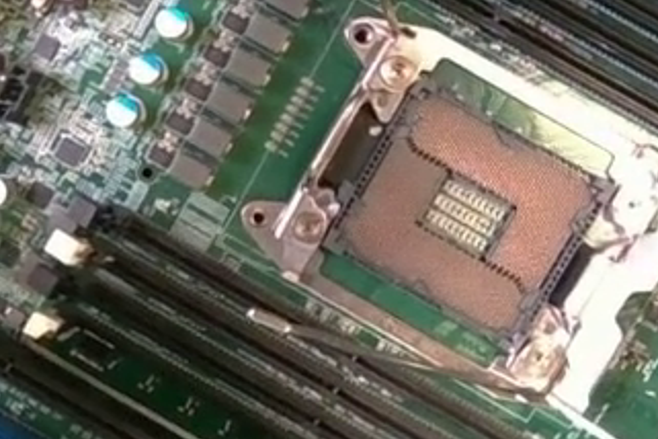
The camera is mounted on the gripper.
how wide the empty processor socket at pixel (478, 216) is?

58 millimeters.

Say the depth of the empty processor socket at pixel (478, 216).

216 millimeters.

